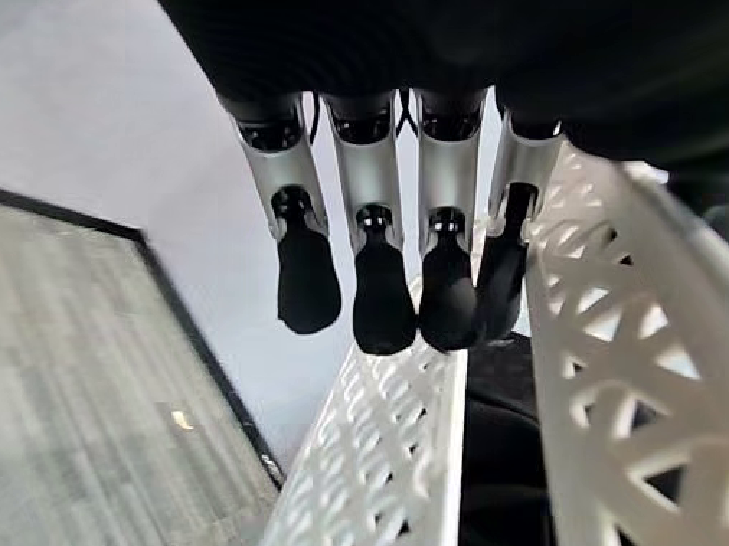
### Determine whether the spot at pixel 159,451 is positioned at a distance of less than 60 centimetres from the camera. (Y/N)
N.

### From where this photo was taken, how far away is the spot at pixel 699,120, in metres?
Approx. 0.057 metres.

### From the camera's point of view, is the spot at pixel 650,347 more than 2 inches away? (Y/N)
Y.

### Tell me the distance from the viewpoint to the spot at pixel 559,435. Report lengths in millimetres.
Approx. 79 millimetres.

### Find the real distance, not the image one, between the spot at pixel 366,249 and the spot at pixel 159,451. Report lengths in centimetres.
Approx. 103.9 centimetres.

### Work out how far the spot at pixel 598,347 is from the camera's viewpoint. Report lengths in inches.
Approx. 3.2 inches.

